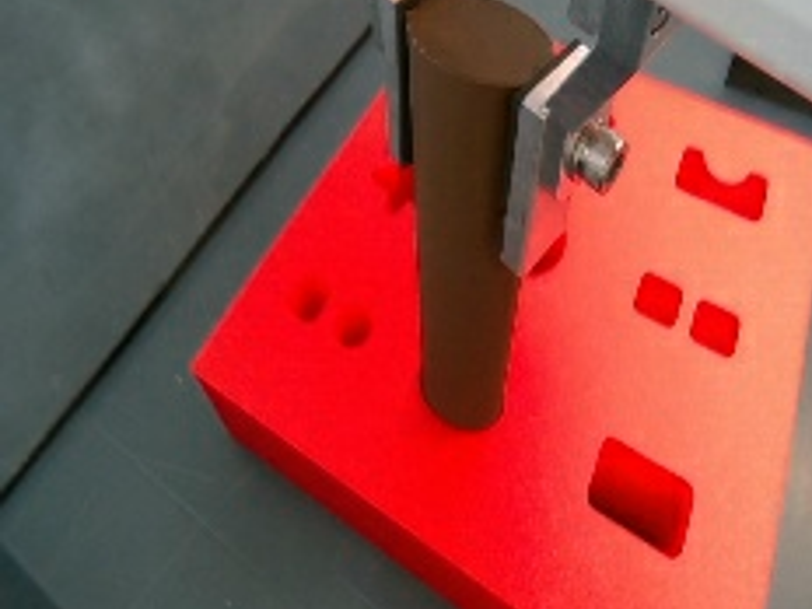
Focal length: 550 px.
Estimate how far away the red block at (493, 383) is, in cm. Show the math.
Real size ≈ 24.1 cm
Opposite edges: (212, 338), (789, 431)
Size in pixels = √((789 - 212)² + (431 - 338)²) = 584 px
Depth = focal length × real size / size in pixels = 550 × 24.1 / 584 = 22.7 cm
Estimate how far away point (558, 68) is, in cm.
11.8
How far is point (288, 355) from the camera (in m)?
0.238
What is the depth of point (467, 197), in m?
0.141
